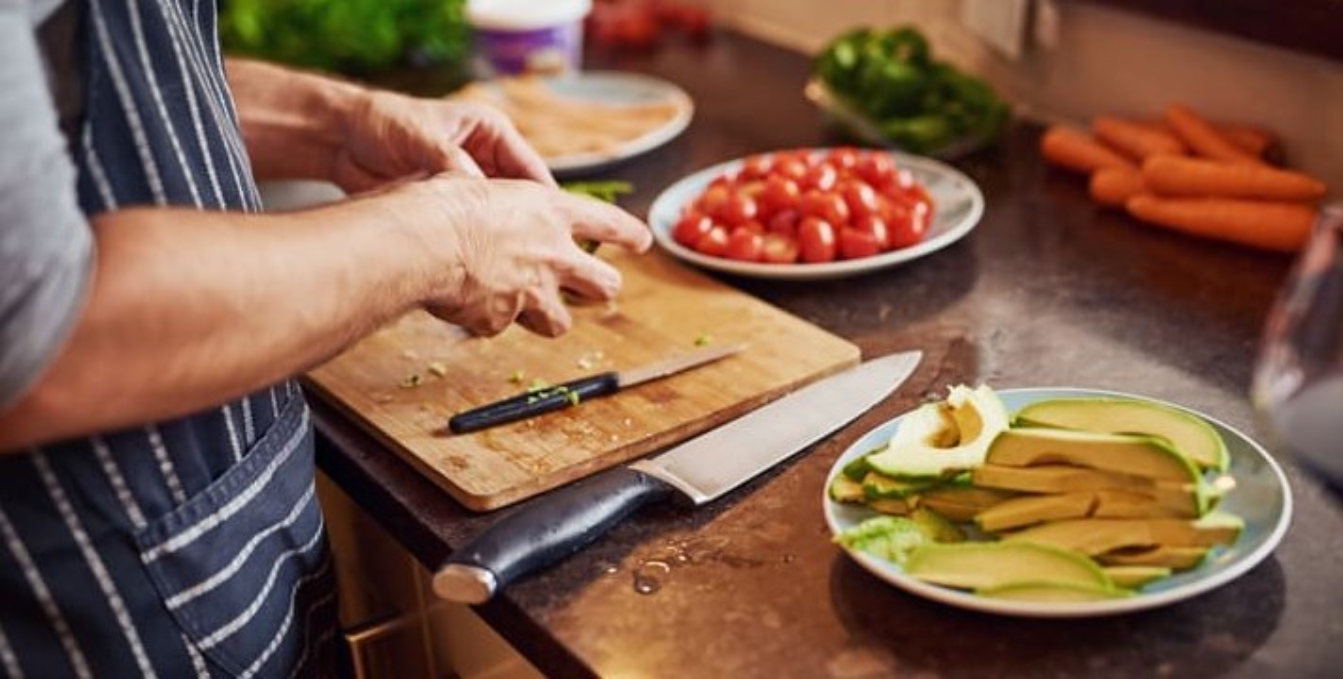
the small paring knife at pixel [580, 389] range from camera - 140cm
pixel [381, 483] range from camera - 136cm
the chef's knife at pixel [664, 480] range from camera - 129cm
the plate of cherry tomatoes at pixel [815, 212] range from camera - 160cm
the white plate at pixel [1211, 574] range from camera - 116cm
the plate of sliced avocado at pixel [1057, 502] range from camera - 119cm
